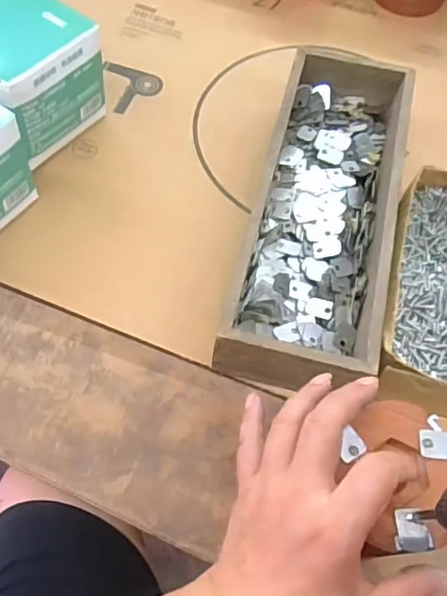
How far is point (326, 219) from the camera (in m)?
0.381
